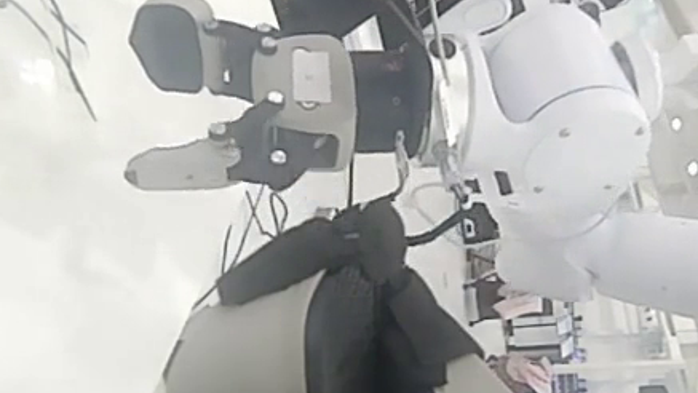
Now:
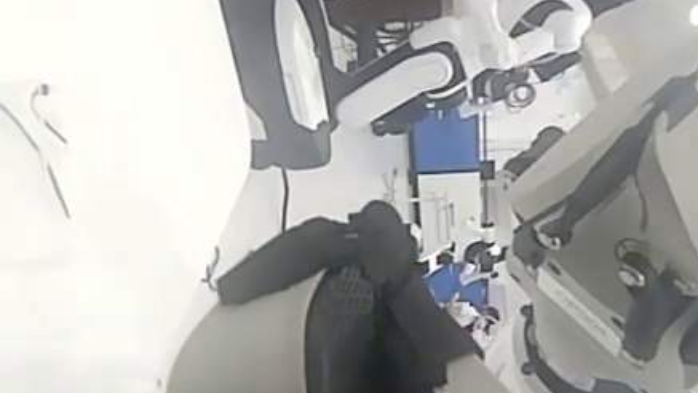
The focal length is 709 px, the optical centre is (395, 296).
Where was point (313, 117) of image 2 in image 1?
hidden
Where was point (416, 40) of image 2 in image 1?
out of view
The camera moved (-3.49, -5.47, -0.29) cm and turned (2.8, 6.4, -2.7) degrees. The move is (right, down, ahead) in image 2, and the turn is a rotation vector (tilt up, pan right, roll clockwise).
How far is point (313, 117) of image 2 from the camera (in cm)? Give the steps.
Same point in image 1: hidden, so can't triangulate
Depth by eye ≈ 258.8 cm
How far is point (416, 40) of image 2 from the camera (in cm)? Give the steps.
Same point in image 1: out of view, so can't triangulate
Depth by eye ≈ 255.2 cm
